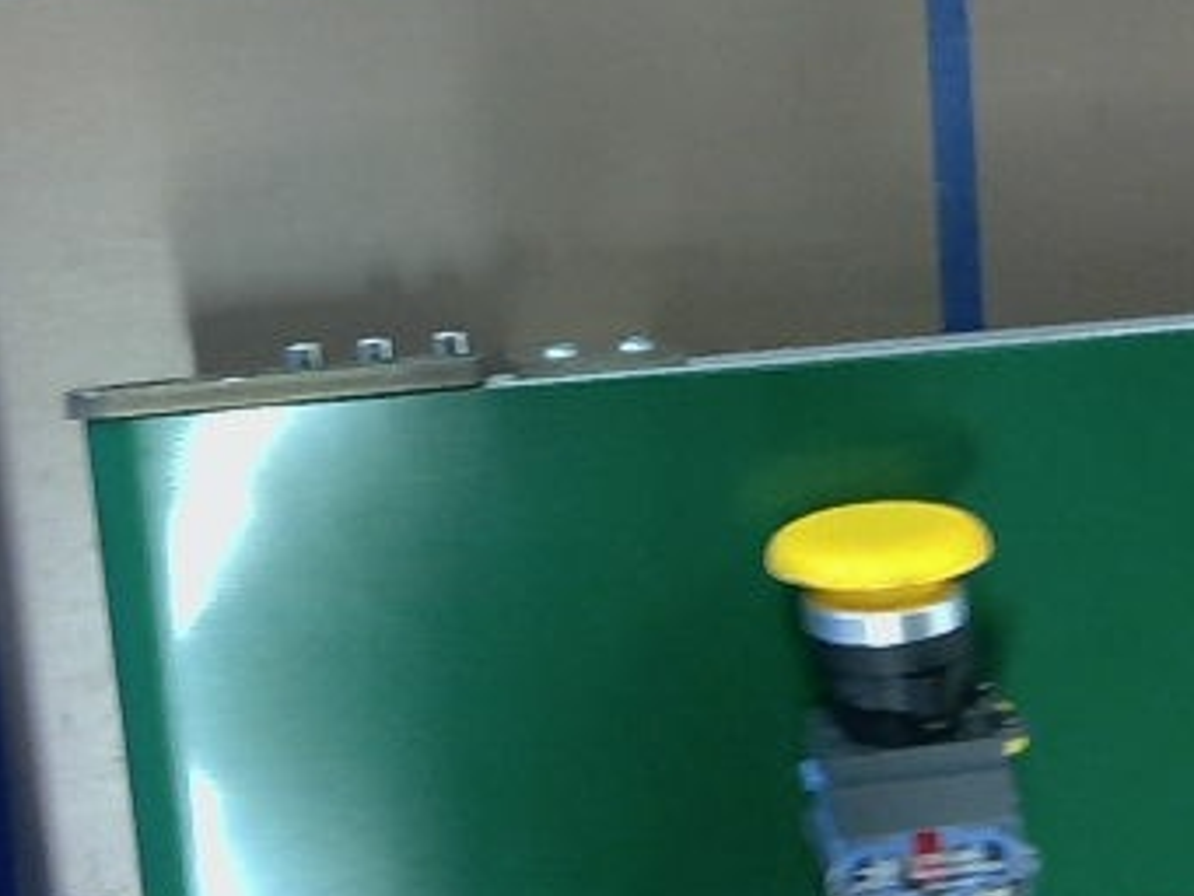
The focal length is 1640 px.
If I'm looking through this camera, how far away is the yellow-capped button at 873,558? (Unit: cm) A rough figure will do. Its depth is about 32 centimetres.
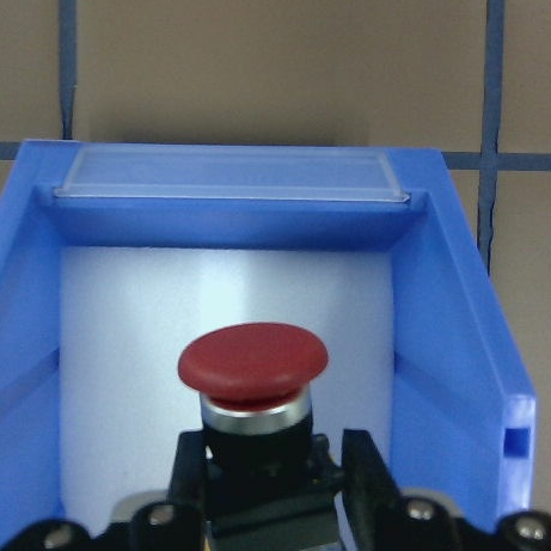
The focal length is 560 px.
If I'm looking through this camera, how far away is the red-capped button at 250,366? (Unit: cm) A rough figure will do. Its depth is about 15 centimetres.
